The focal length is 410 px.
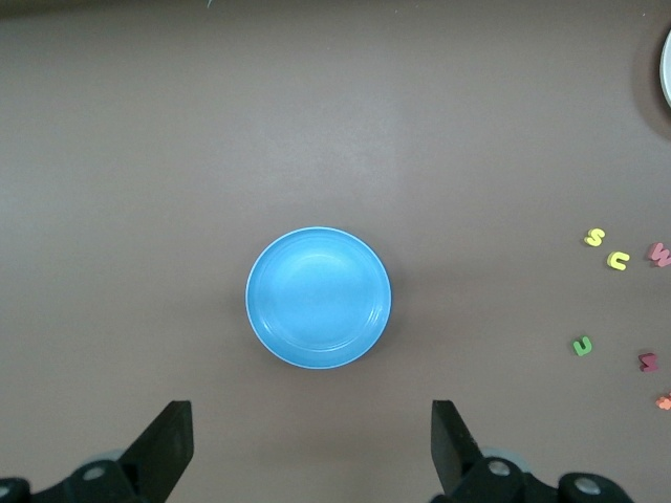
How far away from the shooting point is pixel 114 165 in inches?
21.97

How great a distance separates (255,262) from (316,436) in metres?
0.277

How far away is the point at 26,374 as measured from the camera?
598mm

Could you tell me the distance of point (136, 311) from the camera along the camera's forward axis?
1.917 ft

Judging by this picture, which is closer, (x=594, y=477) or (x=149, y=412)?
(x=594, y=477)

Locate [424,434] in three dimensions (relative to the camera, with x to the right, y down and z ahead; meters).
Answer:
(0.128, 0.267, 0.605)

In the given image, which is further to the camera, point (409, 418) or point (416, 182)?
point (409, 418)

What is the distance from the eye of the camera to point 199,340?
58.9 cm

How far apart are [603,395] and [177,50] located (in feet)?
2.544

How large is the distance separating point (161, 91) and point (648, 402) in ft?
2.708

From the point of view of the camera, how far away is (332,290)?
1.877 ft

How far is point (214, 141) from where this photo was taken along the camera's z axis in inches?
21.76

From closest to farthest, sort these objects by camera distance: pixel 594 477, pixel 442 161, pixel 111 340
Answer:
pixel 594 477 < pixel 442 161 < pixel 111 340

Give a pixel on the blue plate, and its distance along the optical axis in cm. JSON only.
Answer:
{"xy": [317, 299], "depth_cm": 57.4}

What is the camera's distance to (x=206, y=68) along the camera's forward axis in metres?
0.540

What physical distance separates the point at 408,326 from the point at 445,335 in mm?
55

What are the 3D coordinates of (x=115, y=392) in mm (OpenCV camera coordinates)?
(-332, 203, 601)

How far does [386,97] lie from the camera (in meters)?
0.544
